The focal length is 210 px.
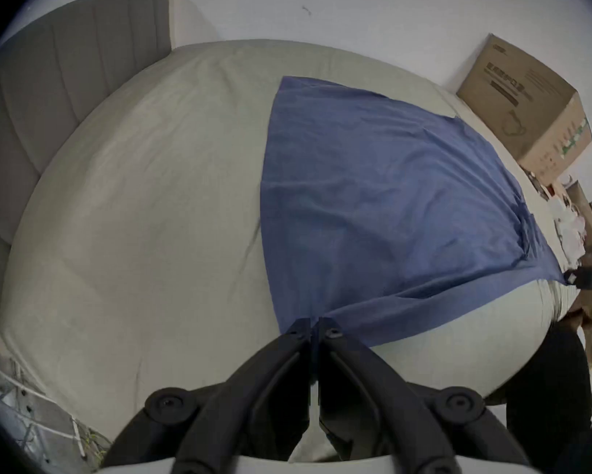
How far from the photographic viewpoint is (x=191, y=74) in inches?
14.35

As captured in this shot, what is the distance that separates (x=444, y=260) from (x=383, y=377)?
211mm

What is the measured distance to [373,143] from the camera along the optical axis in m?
0.281

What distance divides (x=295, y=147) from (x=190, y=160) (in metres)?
0.135

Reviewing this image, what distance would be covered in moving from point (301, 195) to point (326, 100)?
0.782 feet

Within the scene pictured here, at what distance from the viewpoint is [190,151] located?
0.755ft

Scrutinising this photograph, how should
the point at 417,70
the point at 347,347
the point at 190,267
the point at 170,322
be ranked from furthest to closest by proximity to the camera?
the point at 417,70, the point at 190,267, the point at 170,322, the point at 347,347

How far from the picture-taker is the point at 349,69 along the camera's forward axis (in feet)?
1.567

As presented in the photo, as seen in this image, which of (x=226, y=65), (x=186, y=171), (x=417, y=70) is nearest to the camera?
(x=186, y=171)

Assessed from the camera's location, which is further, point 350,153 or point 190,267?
point 350,153

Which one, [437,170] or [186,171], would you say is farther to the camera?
[437,170]

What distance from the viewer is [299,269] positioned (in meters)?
0.182

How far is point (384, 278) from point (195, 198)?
208 mm

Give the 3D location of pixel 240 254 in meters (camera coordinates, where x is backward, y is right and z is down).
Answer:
(-0.178, -0.049, 0.015)

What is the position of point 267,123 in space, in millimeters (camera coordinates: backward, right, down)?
(-271, -44, -165)

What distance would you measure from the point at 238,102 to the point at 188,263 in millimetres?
281

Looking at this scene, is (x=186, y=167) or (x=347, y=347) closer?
(x=347, y=347)

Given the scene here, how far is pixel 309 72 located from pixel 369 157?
1.117 feet

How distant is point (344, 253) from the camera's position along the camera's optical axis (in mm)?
195

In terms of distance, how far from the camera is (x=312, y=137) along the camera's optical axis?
0.268 m

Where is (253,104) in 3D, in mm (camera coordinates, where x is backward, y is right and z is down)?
(-296, -75, -220)

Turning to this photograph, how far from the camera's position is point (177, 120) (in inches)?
10.32

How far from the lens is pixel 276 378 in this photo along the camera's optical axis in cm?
6.3
